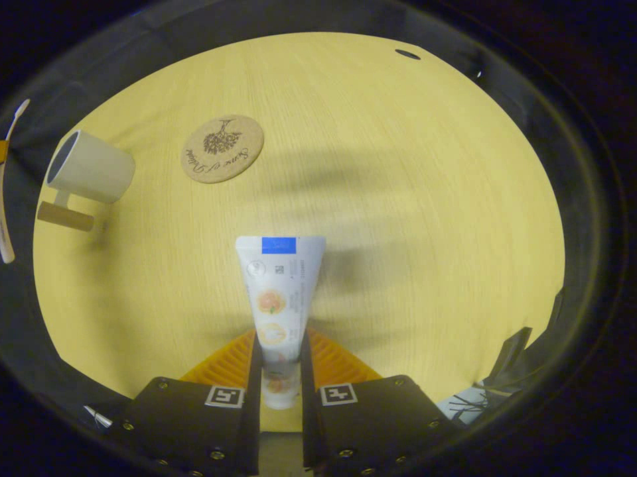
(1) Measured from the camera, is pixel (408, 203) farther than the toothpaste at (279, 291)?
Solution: yes
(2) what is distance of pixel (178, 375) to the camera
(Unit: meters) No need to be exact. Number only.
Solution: 0.15
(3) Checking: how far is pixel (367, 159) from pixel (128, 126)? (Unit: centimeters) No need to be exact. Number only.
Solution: 37
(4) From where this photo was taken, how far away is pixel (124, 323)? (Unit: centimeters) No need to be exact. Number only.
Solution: 15
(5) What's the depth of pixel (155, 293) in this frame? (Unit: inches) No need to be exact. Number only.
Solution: 6
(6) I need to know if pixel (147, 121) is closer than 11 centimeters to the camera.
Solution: no
